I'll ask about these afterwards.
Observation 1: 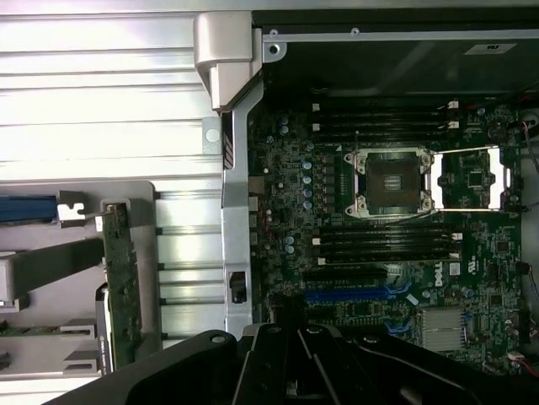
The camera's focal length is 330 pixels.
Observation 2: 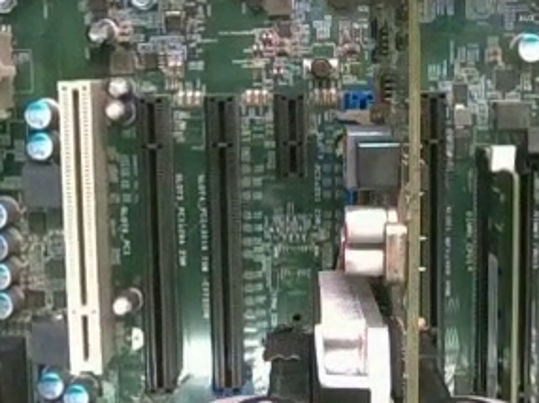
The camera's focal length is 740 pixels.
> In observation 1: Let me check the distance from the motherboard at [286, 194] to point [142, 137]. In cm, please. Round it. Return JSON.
{"result_cm": 17}
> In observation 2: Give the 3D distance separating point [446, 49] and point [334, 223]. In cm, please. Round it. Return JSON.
{"result_cm": 6}
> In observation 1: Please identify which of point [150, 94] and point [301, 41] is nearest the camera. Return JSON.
{"result": "point [301, 41]"}
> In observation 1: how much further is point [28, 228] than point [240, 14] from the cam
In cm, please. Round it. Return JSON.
{"result_cm": 16}
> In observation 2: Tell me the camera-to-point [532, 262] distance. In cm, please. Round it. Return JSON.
{"result_cm": 23}
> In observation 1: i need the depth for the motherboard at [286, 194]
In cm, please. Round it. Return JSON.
{"result_cm": 35}
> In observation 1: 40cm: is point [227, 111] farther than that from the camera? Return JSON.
{"result": false}
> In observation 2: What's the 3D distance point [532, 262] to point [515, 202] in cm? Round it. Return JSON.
{"result_cm": 4}
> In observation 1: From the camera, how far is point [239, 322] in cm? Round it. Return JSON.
{"result_cm": 20}
